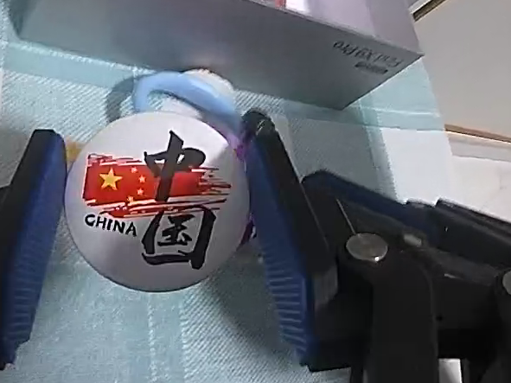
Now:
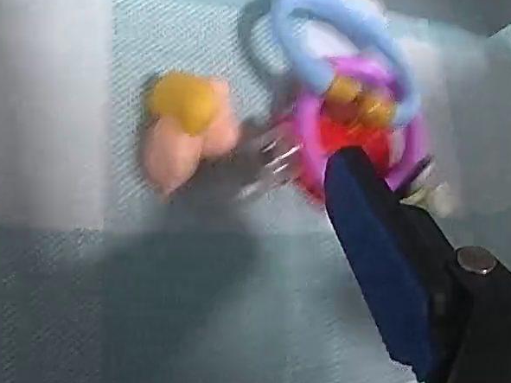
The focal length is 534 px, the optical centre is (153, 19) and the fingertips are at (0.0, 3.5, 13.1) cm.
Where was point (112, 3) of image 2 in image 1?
[2, 82]
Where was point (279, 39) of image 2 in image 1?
[139, 113]
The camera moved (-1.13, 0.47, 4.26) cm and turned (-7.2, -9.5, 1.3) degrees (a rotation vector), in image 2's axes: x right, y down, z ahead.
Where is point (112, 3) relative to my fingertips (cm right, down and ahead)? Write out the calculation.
Match in image 1: (2, 82)
Lens distortion: too large to triangulate
Estimated depth ≈ 16.8 cm
Right of the camera = (x − centre x) × depth ÷ focal length = (112 − 153) × 16.8 ÷ 534 = -1.3 cm
Down from the camera = (y − centre y) × depth ÷ focal length = (3 − 19) × 16.8 ÷ 534 = -0.5 cm
From the fingertips = (right, down, depth) − fingertips = (-1.3, -0.5, 16.8) − (0.0, 3.5, 13.1) = (-1.3, -4.0, 3.7) cm
Between the fingers? no
